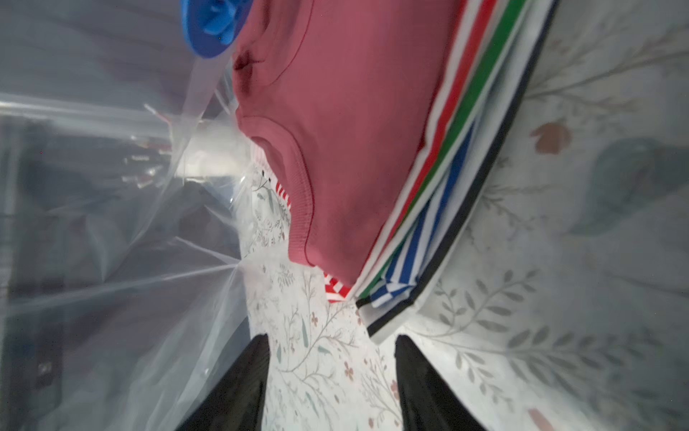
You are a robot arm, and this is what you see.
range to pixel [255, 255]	0.42 m
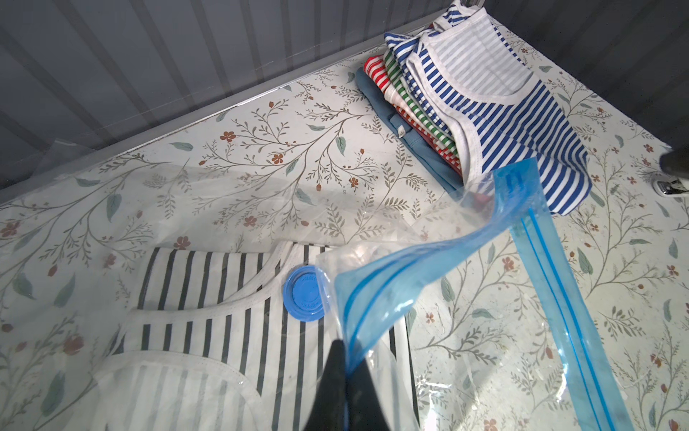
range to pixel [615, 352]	0.27 m
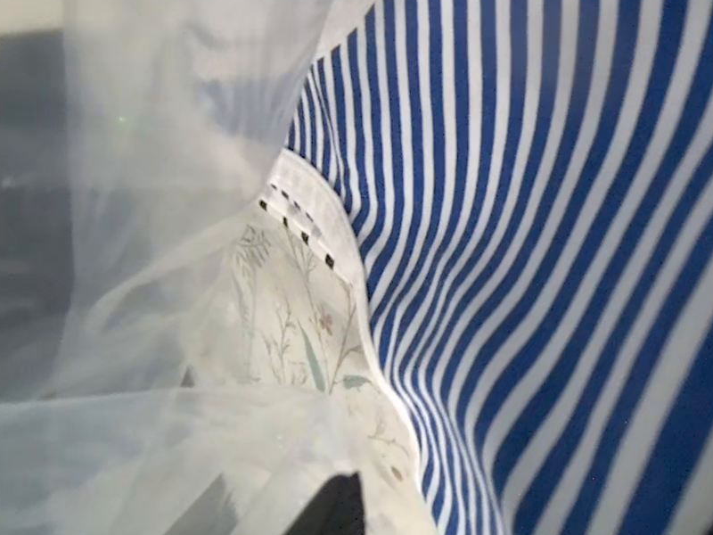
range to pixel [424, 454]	0.22 m
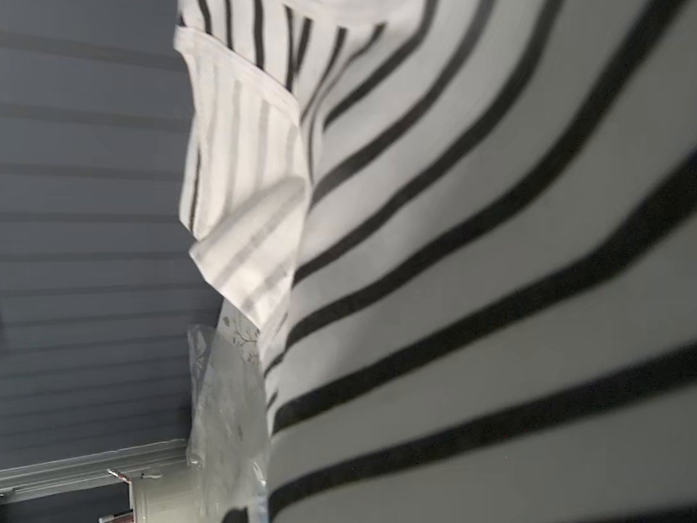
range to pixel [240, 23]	0.18 m
